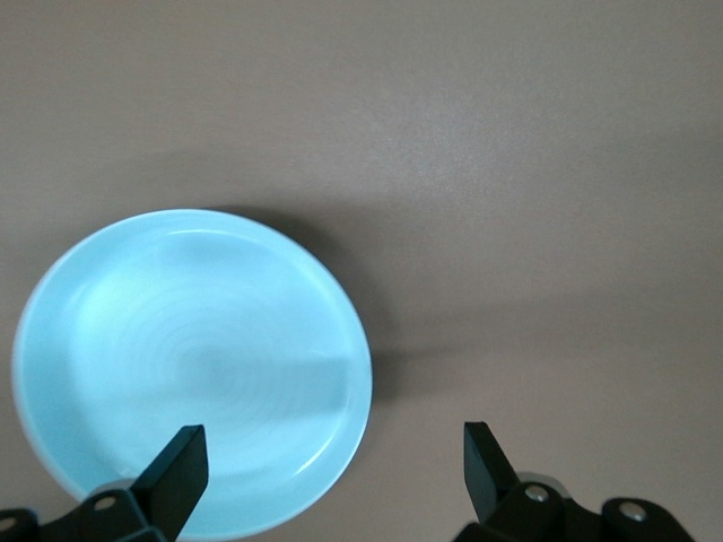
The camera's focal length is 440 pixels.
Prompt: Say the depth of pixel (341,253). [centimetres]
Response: 24.7

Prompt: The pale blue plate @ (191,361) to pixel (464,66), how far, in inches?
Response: 8.8

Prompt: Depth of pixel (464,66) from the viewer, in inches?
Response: 9.1

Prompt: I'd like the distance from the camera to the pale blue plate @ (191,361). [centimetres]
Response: 25.3

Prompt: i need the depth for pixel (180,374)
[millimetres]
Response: 254

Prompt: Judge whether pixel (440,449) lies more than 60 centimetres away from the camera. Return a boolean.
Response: False

